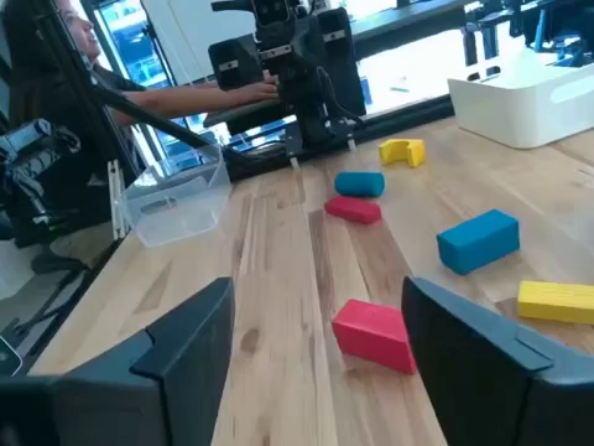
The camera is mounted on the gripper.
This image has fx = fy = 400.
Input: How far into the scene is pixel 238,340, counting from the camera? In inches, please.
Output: about 13.9 in
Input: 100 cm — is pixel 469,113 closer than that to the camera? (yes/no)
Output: yes
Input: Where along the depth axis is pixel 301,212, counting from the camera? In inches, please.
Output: about 21.7 in
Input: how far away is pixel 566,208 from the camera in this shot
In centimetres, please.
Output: about 38.1 cm
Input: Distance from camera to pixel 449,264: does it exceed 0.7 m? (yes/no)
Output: no
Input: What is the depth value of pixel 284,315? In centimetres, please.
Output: about 36.5 cm
